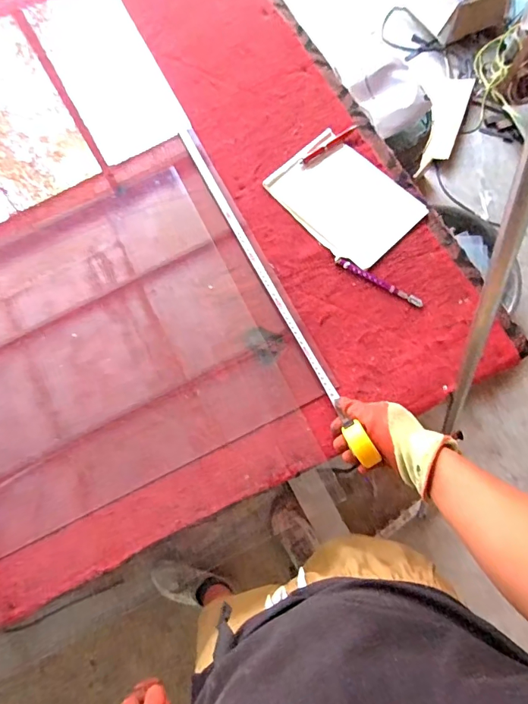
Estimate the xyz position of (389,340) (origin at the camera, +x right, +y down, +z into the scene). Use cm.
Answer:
(21.3, -2.0, 72.3)

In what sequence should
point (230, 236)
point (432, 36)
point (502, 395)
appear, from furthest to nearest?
point (432, 36) → point (502, 395) → point (230, 236)

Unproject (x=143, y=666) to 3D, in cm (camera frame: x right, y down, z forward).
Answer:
(-36.9, 95.8, 130.1)

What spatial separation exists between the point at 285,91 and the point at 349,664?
3.137 ft

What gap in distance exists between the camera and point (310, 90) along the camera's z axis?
88.0 cm

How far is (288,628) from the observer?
36.4cm

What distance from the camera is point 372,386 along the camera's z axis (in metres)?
0.69

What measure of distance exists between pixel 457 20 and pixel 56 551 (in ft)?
8.96

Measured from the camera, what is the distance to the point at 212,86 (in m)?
0.87

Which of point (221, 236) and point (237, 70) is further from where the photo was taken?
point (237, 70)

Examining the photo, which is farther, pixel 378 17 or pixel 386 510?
pixel 378 17

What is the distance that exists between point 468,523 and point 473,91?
2.24 meters

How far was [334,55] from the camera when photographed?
2069 mm

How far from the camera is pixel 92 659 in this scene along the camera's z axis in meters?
1.31

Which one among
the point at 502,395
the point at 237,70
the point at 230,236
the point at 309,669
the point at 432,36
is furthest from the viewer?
the point at 432,36

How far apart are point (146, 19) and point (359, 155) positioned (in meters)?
0.54

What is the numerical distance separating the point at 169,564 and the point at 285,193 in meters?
1.14

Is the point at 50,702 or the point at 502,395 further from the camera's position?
the point at 502,395

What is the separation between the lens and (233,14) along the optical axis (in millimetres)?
943

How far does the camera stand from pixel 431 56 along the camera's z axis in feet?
7.18

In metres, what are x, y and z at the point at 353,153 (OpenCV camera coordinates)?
(0.174, -0.387, 0.832)

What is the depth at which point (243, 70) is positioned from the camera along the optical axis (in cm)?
89.5

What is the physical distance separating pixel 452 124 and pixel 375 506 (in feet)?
5.71
